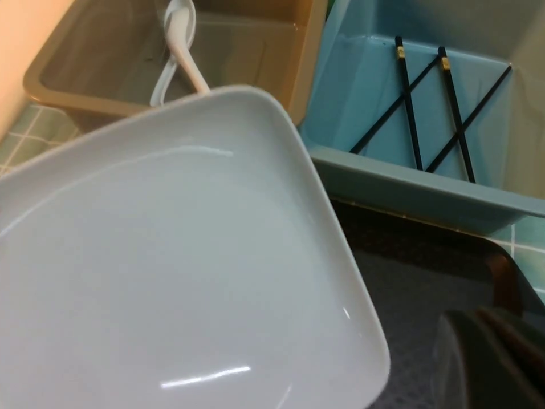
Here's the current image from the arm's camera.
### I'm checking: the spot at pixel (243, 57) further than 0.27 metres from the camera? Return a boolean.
True

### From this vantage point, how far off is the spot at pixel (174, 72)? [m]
0.562 metres.

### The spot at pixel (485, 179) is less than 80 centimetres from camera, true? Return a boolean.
True

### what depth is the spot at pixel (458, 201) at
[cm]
40.1 centimetres.

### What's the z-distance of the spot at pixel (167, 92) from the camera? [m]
0.547 metres.

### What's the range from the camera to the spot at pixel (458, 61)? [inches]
22.3 inches.

